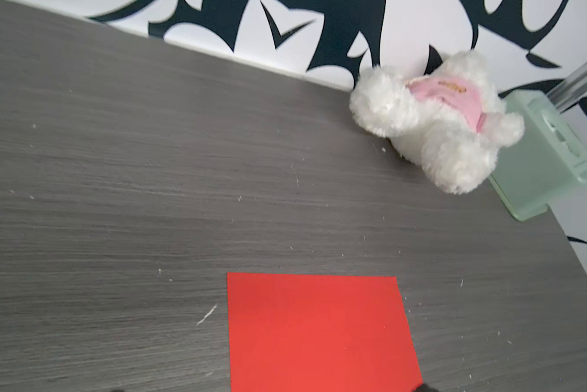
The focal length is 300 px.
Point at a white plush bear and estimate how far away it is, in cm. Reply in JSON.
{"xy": [447, 125], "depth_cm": 37.4}
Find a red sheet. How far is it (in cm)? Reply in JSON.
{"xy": [326, 377], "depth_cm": 28.3}
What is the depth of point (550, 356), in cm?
41.1
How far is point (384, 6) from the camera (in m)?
0.430
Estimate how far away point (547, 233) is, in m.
0.548
